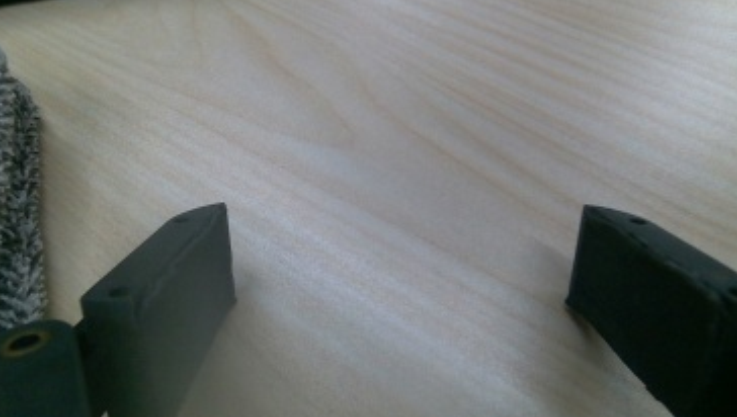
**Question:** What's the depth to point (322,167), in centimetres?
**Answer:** Around 11.9 cm.

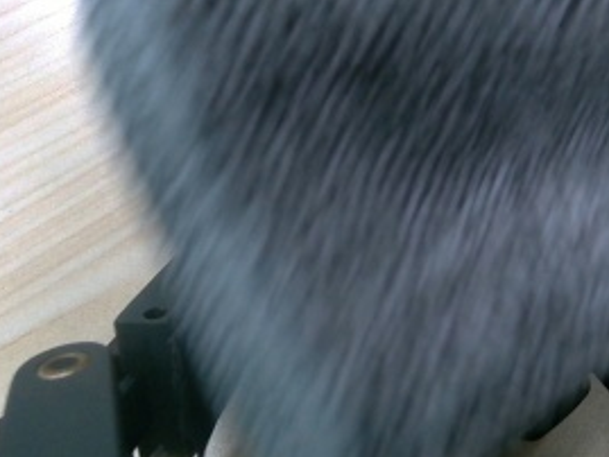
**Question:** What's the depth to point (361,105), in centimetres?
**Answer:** Around 6.1 cm.

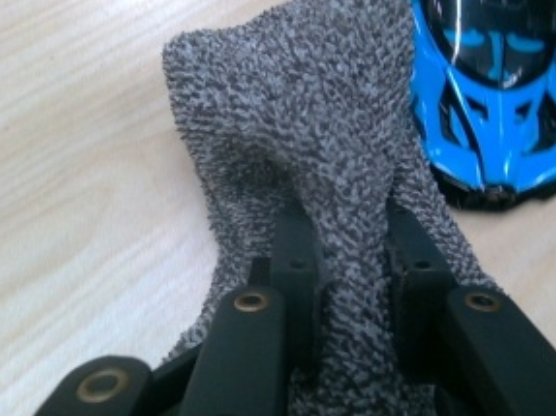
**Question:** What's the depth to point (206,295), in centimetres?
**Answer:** Around 12.4 cm.

